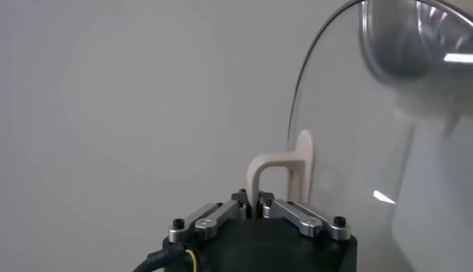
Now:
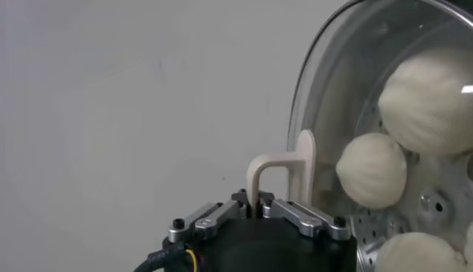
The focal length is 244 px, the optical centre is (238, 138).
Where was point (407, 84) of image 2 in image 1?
out of view
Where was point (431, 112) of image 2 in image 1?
out of view
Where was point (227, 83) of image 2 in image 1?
out of view
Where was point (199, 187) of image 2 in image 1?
[252, 42]
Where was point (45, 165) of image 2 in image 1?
[114, 27]
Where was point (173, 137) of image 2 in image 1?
out of view
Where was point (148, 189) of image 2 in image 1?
[204, 46]
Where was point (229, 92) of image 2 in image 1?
out of view
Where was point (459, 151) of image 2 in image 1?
out of view
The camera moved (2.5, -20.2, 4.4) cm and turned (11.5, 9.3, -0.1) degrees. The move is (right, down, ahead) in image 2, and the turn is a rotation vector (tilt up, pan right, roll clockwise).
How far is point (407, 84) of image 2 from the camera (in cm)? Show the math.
Match in image 1: out of view, so can't triangulate
Depth ~ 17.2 cm
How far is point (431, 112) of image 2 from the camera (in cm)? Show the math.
Match in image 1: out of view, so can't triangulate
Depth ~ 16.0 cm
